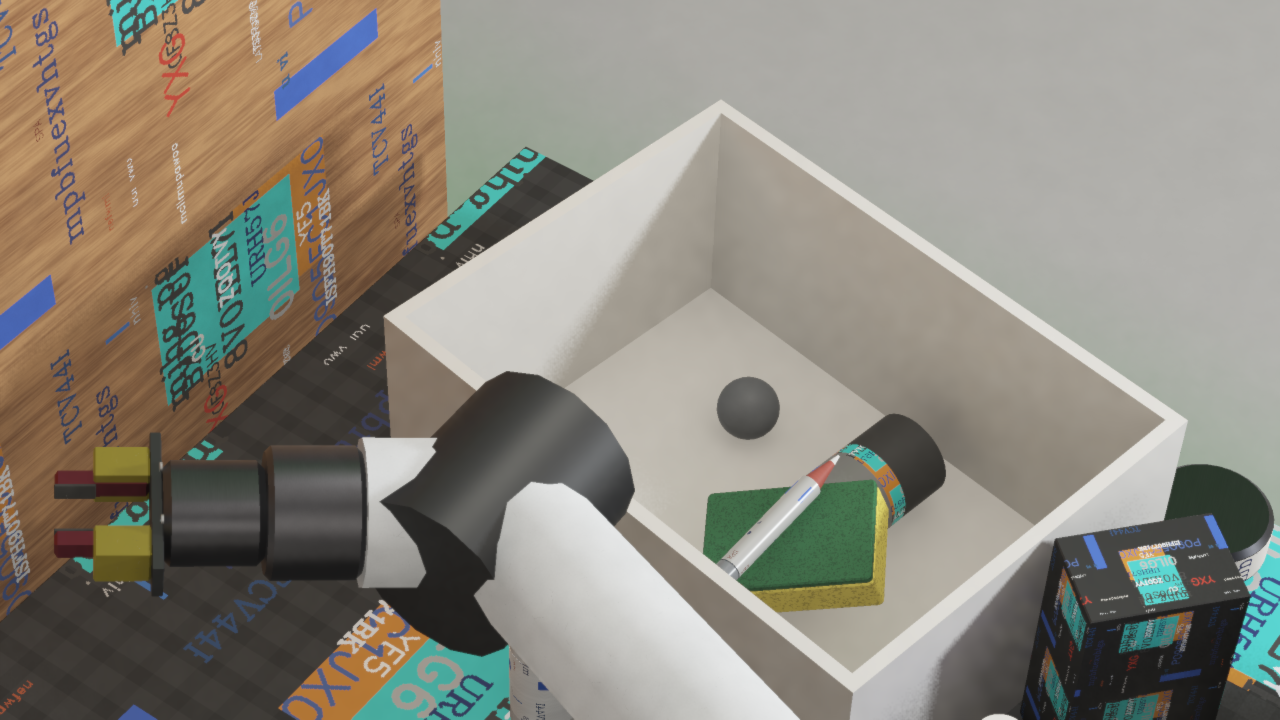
Query: Where along the depth axis is the sponge @ 810,548, counting from the camera, in m?
Result: 1.75 meters.
Query: Where along the depth axis is the marker @ 775,521, counting from the camera, in m?
Result: 1.74 meters.
Query: Where along the depth axis is the box @ 1137,624, counting from the camera, in m?
Result: 1.64 meters.
Query: Where along the depth axis is the ball @ 748,408, counting from the camera, in m?
Result: 1.92 meters.
Query: Where along the depth axis is the spot at 568,337, counting from the camera, in m?
Result: 1.94 meters.
Query: Where along the depth axis is the spot at 410,630, counting from the camera, in m?
Result: 1.83 meters.
Query: Nearer to camera: the spot at 732,562, or the spot at 999,270?
Result: The spot at 732,562.
Query: how far away is the spot at 755,288 from the camera in this shot
(Unit: m)
Result: 2.00 meters.
